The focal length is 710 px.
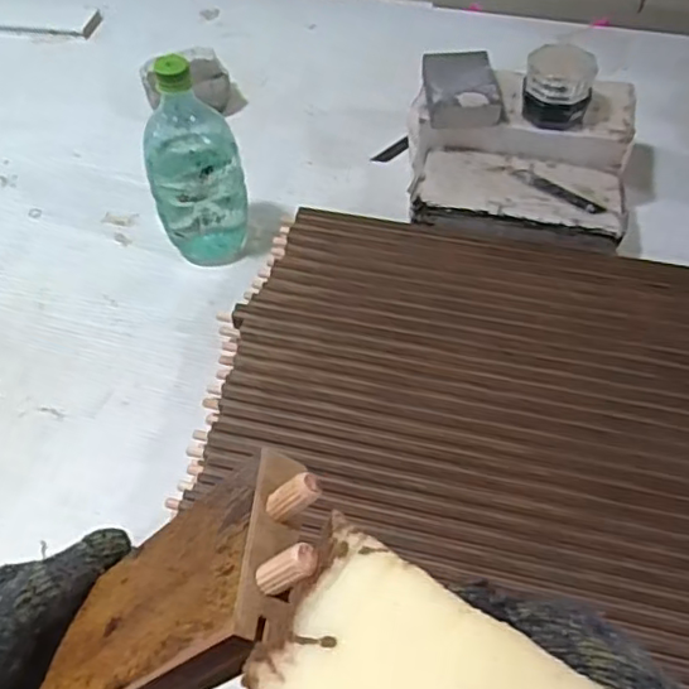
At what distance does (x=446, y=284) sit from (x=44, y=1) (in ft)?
2.82

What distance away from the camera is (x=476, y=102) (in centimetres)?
71.6

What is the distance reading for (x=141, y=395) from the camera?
65.6 cm

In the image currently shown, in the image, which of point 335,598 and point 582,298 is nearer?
point 335,598

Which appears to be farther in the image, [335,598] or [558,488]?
[558,488]

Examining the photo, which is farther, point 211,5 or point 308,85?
point 211,5

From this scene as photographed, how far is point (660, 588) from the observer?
0.49 m

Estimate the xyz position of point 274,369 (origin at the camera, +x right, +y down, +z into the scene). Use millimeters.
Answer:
(-58, 21, 595)

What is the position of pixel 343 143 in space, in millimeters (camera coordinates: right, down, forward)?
(-1, -248, 880)

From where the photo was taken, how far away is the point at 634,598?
18.99 inches

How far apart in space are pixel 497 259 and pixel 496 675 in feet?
1.84

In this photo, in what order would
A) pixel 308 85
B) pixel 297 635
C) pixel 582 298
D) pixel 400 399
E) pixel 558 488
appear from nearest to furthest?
1. pixel 297 635
2. pixel 558 488
3. pixel 400 399
4. pixel 582 298
5. pixel 308 85

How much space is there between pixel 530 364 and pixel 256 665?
1.584 feet

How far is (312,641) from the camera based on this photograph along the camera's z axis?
0.523ft

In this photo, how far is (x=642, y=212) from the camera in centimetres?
79.0

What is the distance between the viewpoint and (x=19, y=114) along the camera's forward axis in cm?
92.6

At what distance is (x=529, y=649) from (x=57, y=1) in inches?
47.89

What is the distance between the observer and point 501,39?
1.04 meters

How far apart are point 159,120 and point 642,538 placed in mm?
535

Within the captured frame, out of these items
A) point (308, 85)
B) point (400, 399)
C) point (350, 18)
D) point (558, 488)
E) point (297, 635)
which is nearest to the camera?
point (297, 635)

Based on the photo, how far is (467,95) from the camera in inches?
28.34

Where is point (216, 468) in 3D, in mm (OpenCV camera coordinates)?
(-98, 95, 544)

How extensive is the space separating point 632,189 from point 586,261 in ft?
0.66
